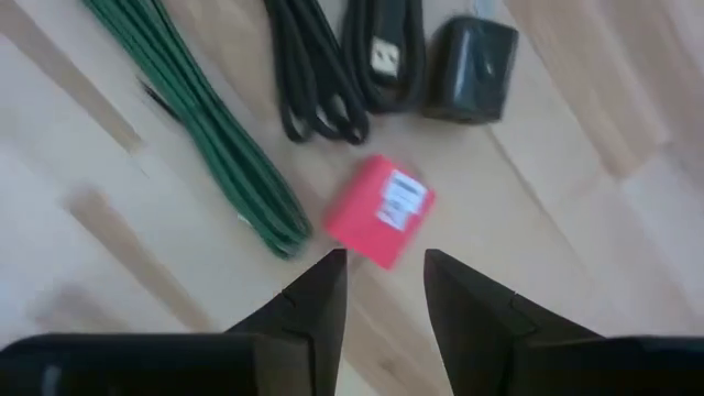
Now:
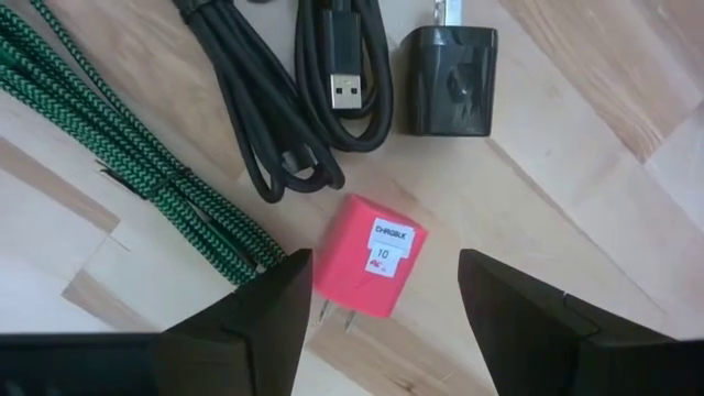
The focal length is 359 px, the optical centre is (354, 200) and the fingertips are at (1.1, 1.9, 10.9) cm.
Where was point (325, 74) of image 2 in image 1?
[369, 34]
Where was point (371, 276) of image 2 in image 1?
[382, 224]
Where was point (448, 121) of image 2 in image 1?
[471, 97]
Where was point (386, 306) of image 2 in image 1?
[390, 257]
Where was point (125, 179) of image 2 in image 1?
[165, 97]
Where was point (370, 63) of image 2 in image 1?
[406, 41]
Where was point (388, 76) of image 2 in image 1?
[423, 51]
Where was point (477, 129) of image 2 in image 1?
[493, 110]
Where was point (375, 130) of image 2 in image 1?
[405, 95]
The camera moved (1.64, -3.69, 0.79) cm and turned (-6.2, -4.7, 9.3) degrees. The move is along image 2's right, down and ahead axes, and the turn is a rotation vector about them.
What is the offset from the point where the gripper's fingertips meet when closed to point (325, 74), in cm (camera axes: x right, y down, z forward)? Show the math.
In image 1: (369, 34)
Lens distortion: small
Corrected for the turn = (369, 34) rotated by (6.2, 4.7, -9.3) degrees = (368, -19)
Disparity in y = -19 − 74 = -93 px
Pixels from centre = -19 − 200 = -219 px
Depth = (focal length × move down − pixels from centre × move ahead) ÷ disparity = (359 × (-3.69) − (-219) × 0.79) ÷ (-93) = (-1324.71 − (-173.01)) ÷ (-93) = -1151.7 ÷ (-93) = 12.4 cm
Right of the camera = (x − centre x) × depth ÷ focal length = (325 − 354) × 12.4 ÷ 359 = -1.0 cm
Down from the camera = (y − centre y) × depth ÷ focal length = (74 − 200) × 12.4 ÷ 359 = -4.4 cm
Offset = (right, down, depth) − fingertips = (-1.0, -4.4, 12.4) − (1.1, 1.9, 10.9) = (-2.1, -6.3, 1.5) cm
Would the fingertips close on that exact spot? no
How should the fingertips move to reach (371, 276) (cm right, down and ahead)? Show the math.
In image 1: (382, 224)
Lens distortion: small
Corrected for the turn = (382, 224) rotated by (6.2, 4.7, -9.3) degrees = (412, 178)
Disparity in y = 178 − 276 = -98 px
Pixels from centre = 178 − 200 = -22 px
Depth = (focal length × move down − pixels from centre × move ahead) ÷ disparity = (359 × (-3.69) − (-22) × 0.79) ÷ (-98) = (-1324.71 − (-17.38)) ÷ (-98) = -1307.33 ÷ (-98) = 13.3 cm
Right of the camera = (x − centre x) × depth ÷ focal length = (371 − 354) × 13.3 ÷ 359 = 0.6 cm
Down from the camera = (y − centre y) × depth ÷ focal length = (276 − 200) × 13.3 ÷ 359 = 2.8 cm
Offset = (right, down, depth) − fingertips = (0.6, 2.8, 13.3) − (1.1, 1.9, 10.9) = (-0.5, 0.9, 2.4) cm
Would the fingertips close on that exact spot? no
